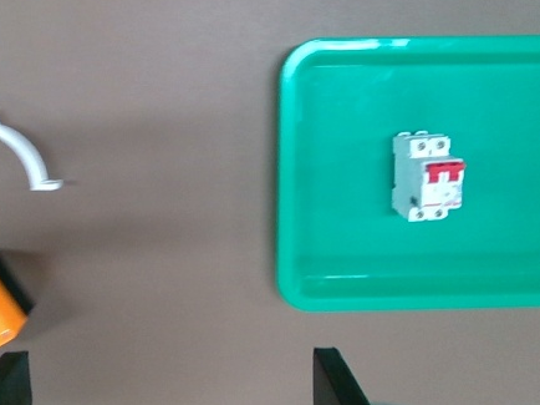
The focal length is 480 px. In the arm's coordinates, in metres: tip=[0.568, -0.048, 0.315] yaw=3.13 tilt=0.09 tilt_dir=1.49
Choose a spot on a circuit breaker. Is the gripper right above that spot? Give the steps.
Circuit breaker: at (428, 175)
Going straight down, the gripper lands at: (191, 177)
Offset right in the picture ≈ 0.205 m
Offset up in the picture ≈ 0.012 m
Picture right, in the arm's axes = (cos(yaw), sin(yaw)) = (cos(3.13), sin(3.13)) = (-1.000, 0.012)
Picture up, in the arm's axes = (-sin(yaw), cos(yaw)) = (-0.012, -1.000)
Move = offset right × picture right + offset up × picture up = 0.205 × (-1.000, 0.012) + 0.012 × (-0.012, -1.000) = (-0.205, -0.010) m
Goal = tip + move = (0.568, -0.048) + (-0.205, -0.010) = (0.363, -0.058) m
Length of the move = √((-0.205)² + (-0.010)²) = 0.205 m
Lined up (within 0.02 m)? 0.205 ≥ 0.02, so no
